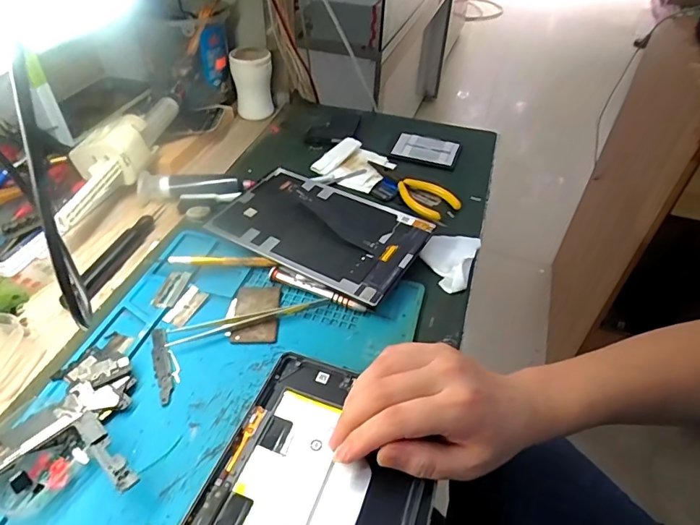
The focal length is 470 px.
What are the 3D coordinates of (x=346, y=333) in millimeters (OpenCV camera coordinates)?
(-3, 59, 391)

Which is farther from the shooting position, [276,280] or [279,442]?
[276,280]

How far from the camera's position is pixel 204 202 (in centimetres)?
50.1

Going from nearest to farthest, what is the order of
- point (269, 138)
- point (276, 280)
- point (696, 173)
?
point (276, 280) → point (269, 138) → point (696, 173)

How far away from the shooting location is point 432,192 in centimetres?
53.0

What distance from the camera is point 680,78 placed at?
3.063ft

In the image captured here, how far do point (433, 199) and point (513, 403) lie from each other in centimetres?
26.9

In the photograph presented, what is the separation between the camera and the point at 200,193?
1.656ft

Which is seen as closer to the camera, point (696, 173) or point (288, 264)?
point (288, 264)

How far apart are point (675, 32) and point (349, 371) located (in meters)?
0.916

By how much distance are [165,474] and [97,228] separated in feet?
0.967

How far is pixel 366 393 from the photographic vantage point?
30.0 centimetres

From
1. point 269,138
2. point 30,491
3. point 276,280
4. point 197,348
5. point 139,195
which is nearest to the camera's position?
point 30,491

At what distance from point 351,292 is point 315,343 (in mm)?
55

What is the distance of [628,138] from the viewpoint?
1.091m

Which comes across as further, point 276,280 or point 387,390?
point 276,280

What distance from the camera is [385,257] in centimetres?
43.1

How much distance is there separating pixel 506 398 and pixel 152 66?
572mm

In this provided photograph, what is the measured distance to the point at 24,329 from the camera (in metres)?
0.388

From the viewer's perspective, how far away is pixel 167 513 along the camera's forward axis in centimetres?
28.6

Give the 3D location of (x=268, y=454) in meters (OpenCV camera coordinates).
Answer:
(-0.053, 0.126, 0.310)

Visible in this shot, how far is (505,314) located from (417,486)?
1582mm

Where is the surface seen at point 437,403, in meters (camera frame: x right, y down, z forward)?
(0.053, 0.085, 0.284)
